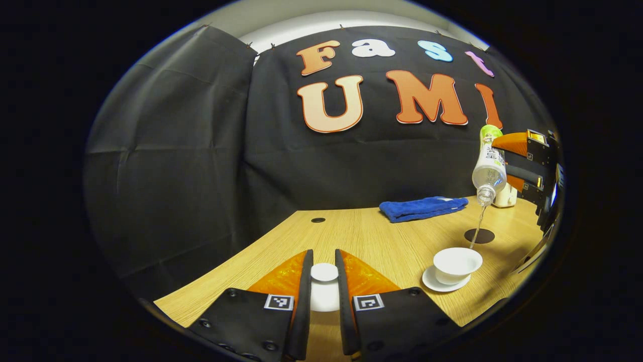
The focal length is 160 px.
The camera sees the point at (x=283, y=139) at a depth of 76.9 cm.
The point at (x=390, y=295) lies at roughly 6.3 cm from the camera.
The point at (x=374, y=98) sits 60.8 cm from the camera.
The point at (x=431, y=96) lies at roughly 50.7 cm from the camera.
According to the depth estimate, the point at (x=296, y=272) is 10.3 cm from the camera.
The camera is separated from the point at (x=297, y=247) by 40.5 cm.
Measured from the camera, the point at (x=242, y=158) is 76.7 cm away.
